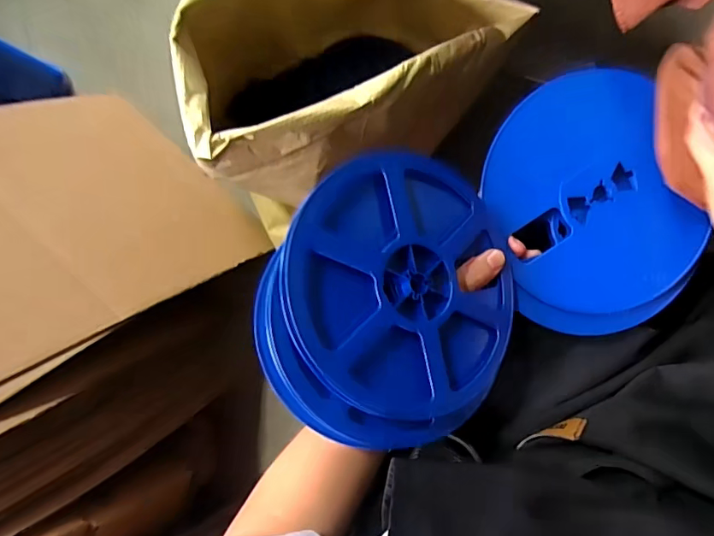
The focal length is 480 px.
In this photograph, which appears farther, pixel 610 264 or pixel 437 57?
pixel 437 57

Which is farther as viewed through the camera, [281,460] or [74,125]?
[74,125]

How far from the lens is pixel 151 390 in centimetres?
72.7

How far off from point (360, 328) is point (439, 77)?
1.082ft

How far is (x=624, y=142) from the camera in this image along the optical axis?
0.345 metres

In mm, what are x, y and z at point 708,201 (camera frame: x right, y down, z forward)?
(241, -45, 313)

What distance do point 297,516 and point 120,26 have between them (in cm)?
92.2

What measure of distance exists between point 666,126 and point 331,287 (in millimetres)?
261

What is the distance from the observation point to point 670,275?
13.67 inches

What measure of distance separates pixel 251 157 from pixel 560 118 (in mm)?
280

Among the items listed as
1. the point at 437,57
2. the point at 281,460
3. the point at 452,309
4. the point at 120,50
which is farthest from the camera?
the point at 120,50

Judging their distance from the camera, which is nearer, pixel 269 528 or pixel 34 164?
pixel 269 528

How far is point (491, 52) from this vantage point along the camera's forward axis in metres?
0.542

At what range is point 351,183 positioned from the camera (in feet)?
1.056

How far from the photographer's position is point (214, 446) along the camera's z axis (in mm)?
844

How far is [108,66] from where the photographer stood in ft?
3.134

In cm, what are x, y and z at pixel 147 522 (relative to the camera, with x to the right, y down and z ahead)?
(-30.4, 37.7, 70.5)

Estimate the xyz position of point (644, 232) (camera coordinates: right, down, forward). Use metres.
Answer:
(0.220, -0.026, 0.352)

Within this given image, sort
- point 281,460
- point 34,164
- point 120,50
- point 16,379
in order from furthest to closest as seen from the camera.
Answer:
point 120,50
point 34,164
point 16,379
point 281,460

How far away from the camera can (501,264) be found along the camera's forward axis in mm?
356

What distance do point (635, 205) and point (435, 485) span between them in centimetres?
25.6

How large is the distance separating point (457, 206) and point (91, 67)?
2.866 ft

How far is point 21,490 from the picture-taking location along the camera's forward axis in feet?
1.851
